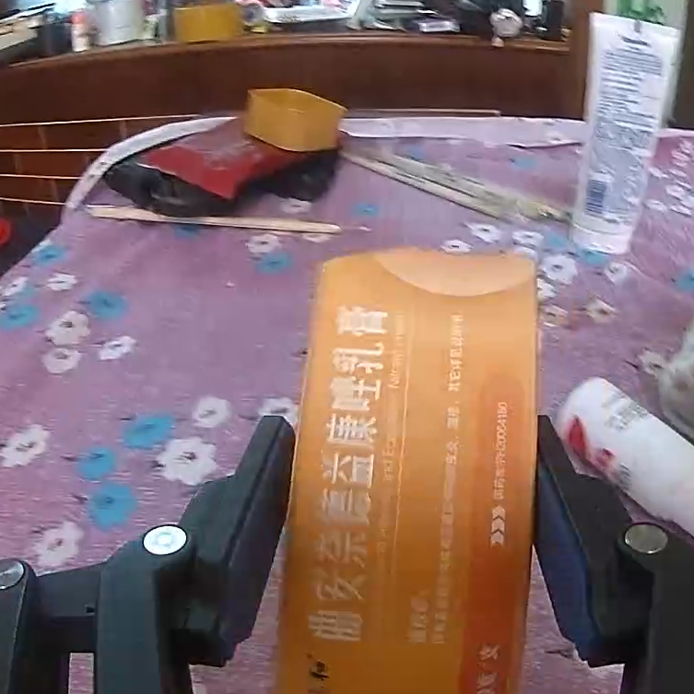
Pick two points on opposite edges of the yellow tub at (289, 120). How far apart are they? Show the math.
Actual size ≈ 7.6 cm
Edges: (244, 110), (340, 131)
Size in the image = √((340 − 244)² + (131 − 110)²) = 98 px
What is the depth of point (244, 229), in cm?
38.6
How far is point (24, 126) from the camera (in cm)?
84.2
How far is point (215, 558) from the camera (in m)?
0.074
